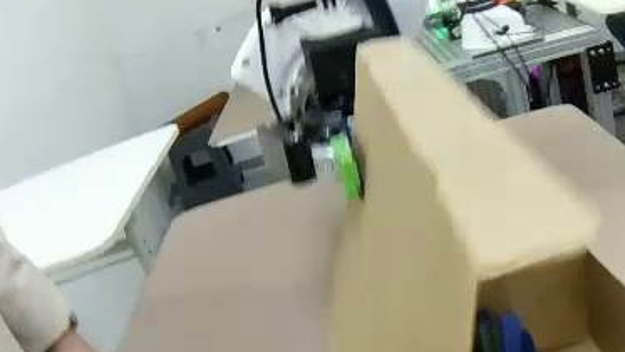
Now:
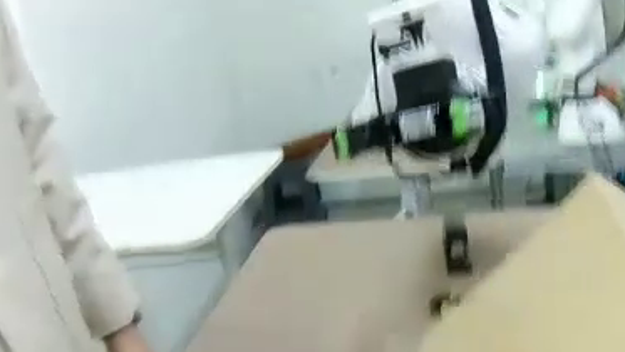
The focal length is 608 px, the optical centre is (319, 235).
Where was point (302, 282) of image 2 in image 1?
[223, 267]
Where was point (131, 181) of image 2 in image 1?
[28, 193]
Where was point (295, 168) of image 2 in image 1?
[197, 137]
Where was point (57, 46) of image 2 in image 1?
out of view
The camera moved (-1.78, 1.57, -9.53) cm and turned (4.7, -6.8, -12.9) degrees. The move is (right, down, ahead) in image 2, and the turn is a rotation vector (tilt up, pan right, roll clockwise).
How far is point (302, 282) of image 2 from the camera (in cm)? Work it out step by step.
Same point in image 1: (223, 267)
Lens distortion: small
Without the rotation = (223, 267) rotated by (-4.7, 6.8, 12.9) degrees = (285, 302)
Shift in y = 302 − 282 = 20 px
Pixels from centre = 302 − 235 = 67 px
Depth = (focal length × move down − pixels from centre × move ahead) ÷ shift = (608 × 1.57 − 67 × (-9.53)) ÷ 20 = (954.56 − (-638.51)) ÷ 20 = 1593.07 ÷ 20 = 79.7 cm
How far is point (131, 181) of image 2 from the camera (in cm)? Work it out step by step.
Same point in image 1: (28, 193)
Lens distortion: too large to triangulate
Depth ≈ 145.4 cm
